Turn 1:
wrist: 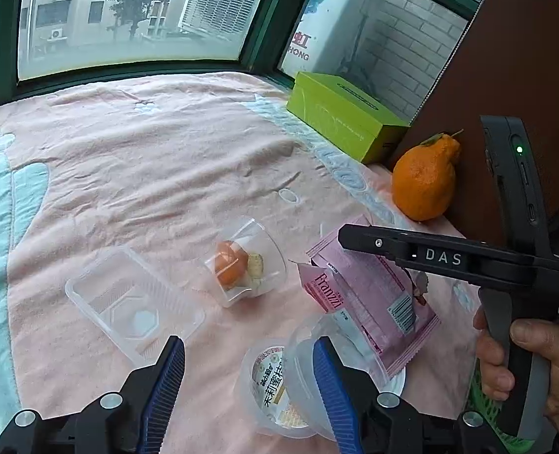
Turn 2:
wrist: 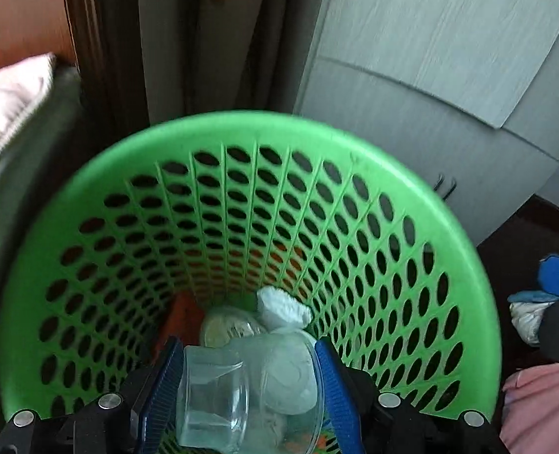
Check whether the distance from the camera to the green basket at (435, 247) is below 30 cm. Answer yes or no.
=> Yes.
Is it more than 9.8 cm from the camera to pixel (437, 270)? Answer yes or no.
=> Yes.
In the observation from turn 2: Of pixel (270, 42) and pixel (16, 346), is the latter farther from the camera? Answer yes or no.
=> No.
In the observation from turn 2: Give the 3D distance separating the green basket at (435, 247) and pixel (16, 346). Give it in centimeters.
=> Approx. 24.6 cm.
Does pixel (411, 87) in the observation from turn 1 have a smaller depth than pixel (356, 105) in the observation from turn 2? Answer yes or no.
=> No.
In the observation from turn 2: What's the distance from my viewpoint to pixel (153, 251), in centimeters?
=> Approx. 23.5 cm.
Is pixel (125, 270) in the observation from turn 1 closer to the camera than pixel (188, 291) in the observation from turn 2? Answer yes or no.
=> Yes.
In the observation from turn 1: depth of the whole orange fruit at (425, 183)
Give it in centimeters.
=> Approx. 41.5 cm.
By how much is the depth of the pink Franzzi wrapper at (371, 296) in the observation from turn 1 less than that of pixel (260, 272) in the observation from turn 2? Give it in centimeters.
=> 10.3 cm.
